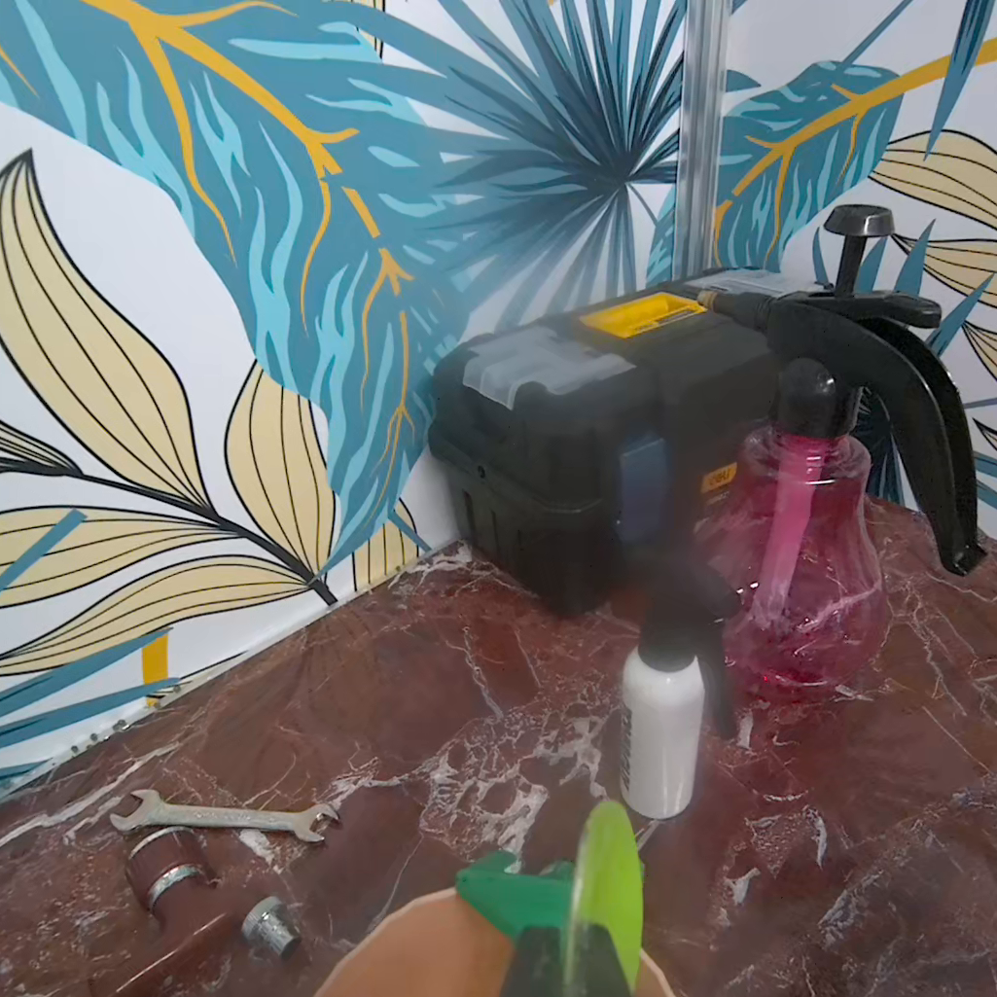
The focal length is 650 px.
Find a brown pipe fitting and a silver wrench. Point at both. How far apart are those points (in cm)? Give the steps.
Brown pipe fitting: pixel (168, 872), depth: about 36.6 cm
Silver wrench: pixel (299, 820), depth: about 42.2 cm
Gap in the image plane: about 5.2 cm
Depth gap = 42.2 - 36.6 = 5.6 cm
Straight-line distance = sqrt(gap in the image plane^2 + depth gap^2) = sqrt(5.2^2 + 5.6^2) = 7.6 cm
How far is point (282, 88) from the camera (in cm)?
45.4
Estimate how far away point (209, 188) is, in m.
0.44
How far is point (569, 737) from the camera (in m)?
0.47
